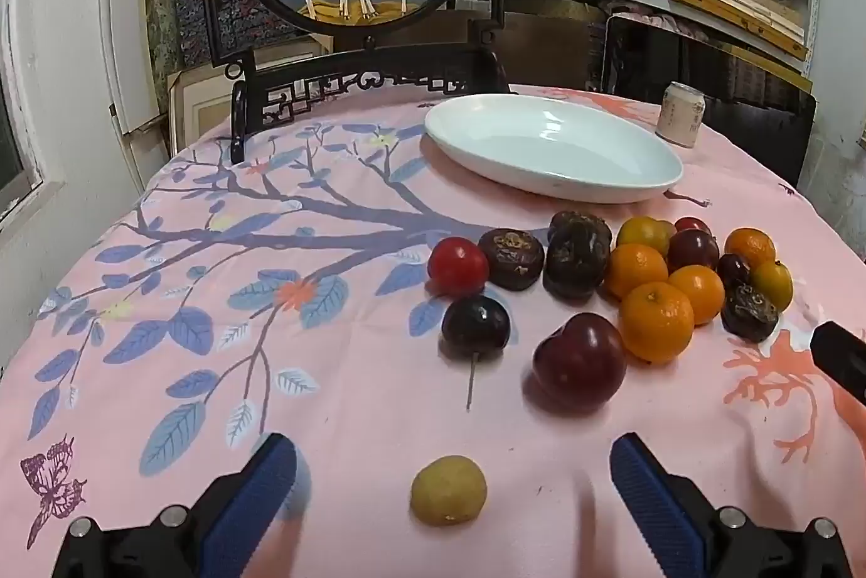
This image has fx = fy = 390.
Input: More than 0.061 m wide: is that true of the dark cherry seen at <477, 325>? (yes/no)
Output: No.
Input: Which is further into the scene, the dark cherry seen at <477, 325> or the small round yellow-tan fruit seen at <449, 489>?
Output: The dark cherry.
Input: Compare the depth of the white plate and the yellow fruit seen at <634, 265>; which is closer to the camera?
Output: The yellow fruit.
